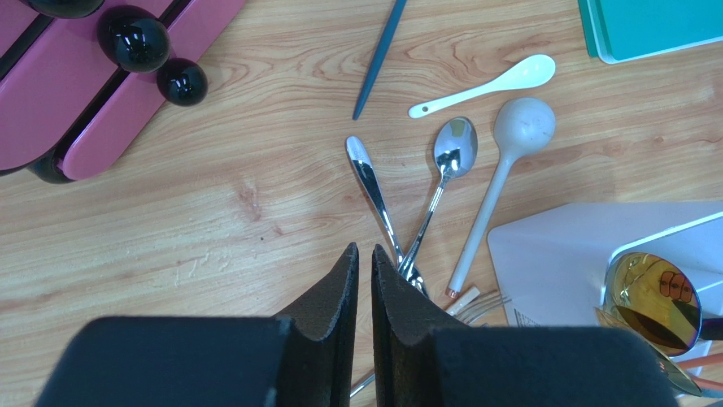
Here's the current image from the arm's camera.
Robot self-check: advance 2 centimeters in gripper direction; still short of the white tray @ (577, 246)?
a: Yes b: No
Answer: a: Yes
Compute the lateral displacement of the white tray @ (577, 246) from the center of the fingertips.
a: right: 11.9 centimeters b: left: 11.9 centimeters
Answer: a: right: 11.9 centimeters
